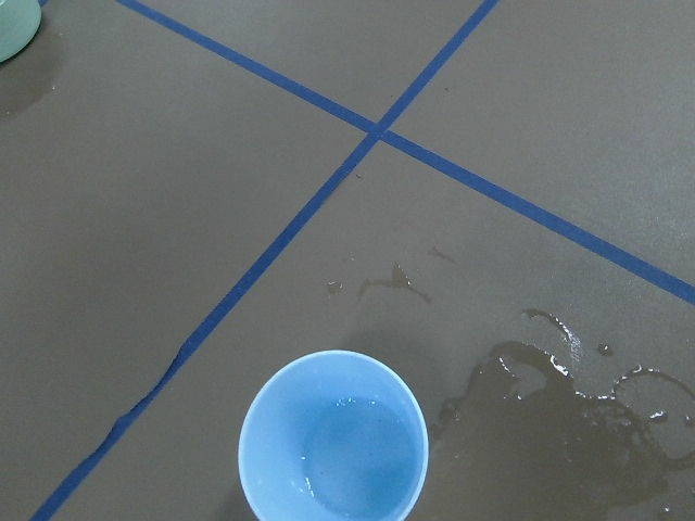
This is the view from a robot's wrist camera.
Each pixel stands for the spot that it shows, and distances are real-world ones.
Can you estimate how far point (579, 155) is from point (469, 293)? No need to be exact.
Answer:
12 cm
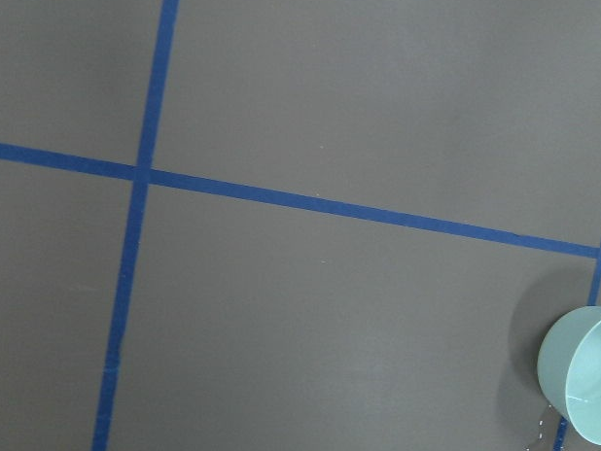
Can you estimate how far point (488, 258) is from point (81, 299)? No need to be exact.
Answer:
31 cm
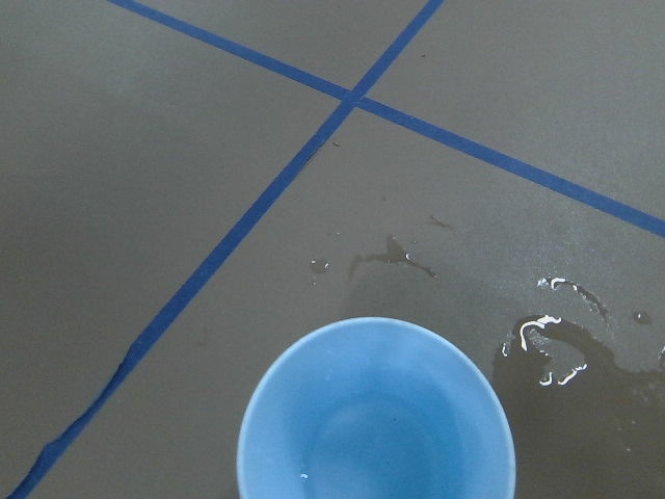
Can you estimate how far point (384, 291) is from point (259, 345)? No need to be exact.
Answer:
7 cm
